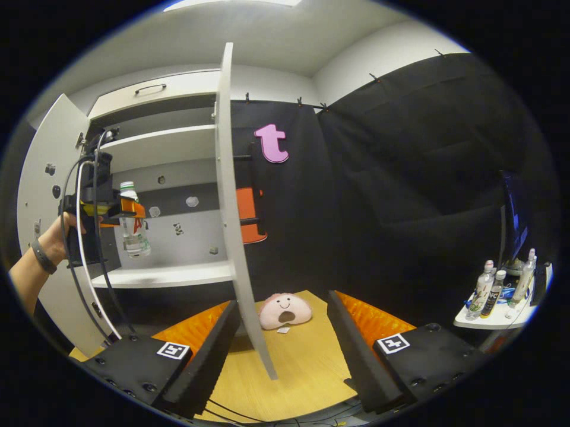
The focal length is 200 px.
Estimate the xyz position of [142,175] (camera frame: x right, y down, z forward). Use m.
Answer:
(-0.557, -0.177, 0.579)

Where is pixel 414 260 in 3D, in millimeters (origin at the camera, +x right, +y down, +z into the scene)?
(628, 252, 736)

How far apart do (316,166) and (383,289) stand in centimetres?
89.0

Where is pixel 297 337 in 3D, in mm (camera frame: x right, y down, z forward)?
(62, 596, 645)

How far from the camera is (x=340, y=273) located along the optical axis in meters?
1.093

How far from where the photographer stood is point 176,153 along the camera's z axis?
20.18 inches

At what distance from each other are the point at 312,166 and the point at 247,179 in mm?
388

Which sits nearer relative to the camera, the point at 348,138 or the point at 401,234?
the point at 401,234

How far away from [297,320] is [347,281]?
495 mm

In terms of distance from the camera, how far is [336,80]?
1332 millimetres

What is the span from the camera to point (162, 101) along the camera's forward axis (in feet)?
1.217

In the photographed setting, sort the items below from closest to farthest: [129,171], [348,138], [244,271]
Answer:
[244,271] < [129,171] < [348,138]

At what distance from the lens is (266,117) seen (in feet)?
3.187

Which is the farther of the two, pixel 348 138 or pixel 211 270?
pixel 348 138

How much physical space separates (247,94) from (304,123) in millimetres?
424

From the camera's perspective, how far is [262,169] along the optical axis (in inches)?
37.37

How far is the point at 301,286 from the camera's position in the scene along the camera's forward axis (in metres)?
1.023

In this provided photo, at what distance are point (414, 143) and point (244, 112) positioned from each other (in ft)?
2.975

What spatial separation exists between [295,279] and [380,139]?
3.178ft

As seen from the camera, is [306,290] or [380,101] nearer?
[380,101]

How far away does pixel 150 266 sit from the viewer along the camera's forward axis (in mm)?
565

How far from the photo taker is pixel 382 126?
77.3cm

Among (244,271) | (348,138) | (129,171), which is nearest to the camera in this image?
(244,271)
